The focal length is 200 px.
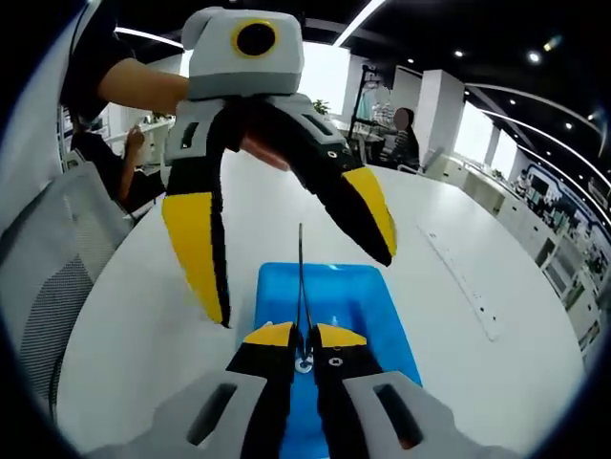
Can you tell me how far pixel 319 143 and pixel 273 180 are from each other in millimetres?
403

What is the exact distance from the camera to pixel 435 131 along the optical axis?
3.045 meters

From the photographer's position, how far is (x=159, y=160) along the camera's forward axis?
257.7 centimetres

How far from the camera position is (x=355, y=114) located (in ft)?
5.321

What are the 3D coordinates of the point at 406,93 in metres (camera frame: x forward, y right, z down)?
(3.329, 2.254, -3.160)

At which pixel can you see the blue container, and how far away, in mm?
(353,306), 215 mm

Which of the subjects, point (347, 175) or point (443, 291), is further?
point (443, 291)

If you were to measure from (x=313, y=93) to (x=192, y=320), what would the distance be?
4.491 metres

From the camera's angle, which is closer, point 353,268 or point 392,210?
point 353,268

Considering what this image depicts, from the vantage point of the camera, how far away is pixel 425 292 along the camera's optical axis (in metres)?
0.247

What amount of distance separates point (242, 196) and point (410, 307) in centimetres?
36.2

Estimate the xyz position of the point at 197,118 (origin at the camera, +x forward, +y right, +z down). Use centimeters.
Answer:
(8.9, -6.2, -6.5)

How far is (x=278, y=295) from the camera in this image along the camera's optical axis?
203 mm

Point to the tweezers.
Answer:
[301, 277]

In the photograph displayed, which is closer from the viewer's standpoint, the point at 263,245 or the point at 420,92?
the point at 263,245

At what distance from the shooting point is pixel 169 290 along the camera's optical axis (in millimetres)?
194

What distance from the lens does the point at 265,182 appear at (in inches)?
18.61

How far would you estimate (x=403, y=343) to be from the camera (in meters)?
0.134

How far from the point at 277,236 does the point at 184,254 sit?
24.2 cm
